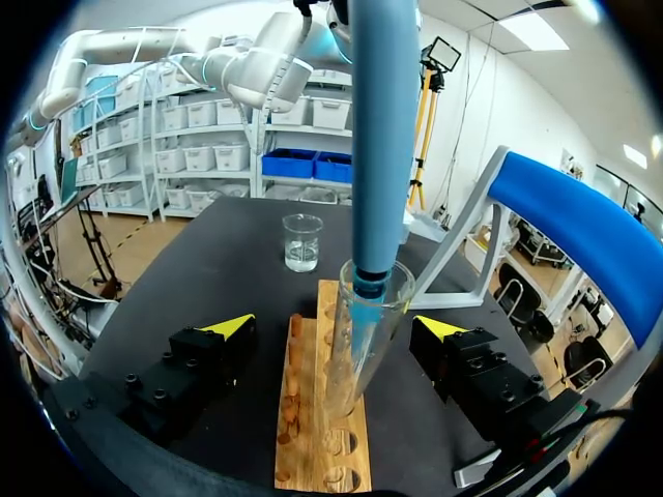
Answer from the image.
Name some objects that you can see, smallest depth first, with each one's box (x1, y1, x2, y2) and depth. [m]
1. clear glass beaker: [283, 213, 323, 272]; 0.329 m
2. yellow tripod: [408, 67, 443, 210]; 1.282 m
3. white storage bin: [163, 106, 189, 131]; 1.368 m
4. white storage bin: [311, 97, 351, 129]; 1.387 m
5. white storage bin: [188, 101, 217, 127]; 1.394 m
6. white storage bin: [271, 96, 310, 125]; 1.408 m
7. white storage bin: [215, 98, 241, 125]; 1.417 m
8. white storage bin: [156, 148, 185, 174]; 1.519 m
9. white storage bin: [184, 146, 214, 172]; 1.575 m
10. blue plastic bin: [262, 149, 318, 178]; 1.587 m
11. blue plastic bin: [314, 152, 352, 183]; 1.603 m
12. white storage bin: [213, 143, 249, 171]; 1.609 m
13. white storage bin: [166, 185, 191, 210]; 1.761 m

